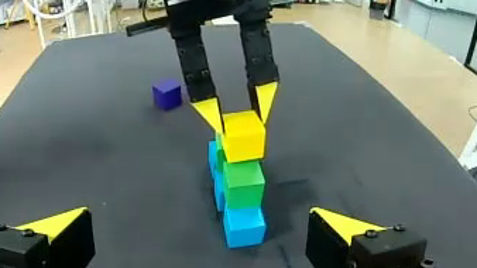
Straight-line distance, the small purple cube located at <165, 90> to the yellow cube located at <244, 129>: 196 millimetres.
The real width of the yellow cube located at <244, 129> is roughly 33 millimetres.
For the small purple cube located at <165, 90> versus the yellow cube located at <244, 129>, the deeper object is the small purple cube.
